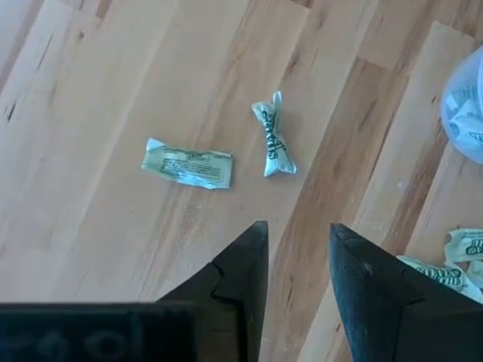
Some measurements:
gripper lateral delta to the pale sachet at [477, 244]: right 5.5 in
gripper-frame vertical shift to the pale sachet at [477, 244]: down 2.7 in
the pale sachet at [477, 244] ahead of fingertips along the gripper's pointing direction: 4.4 in
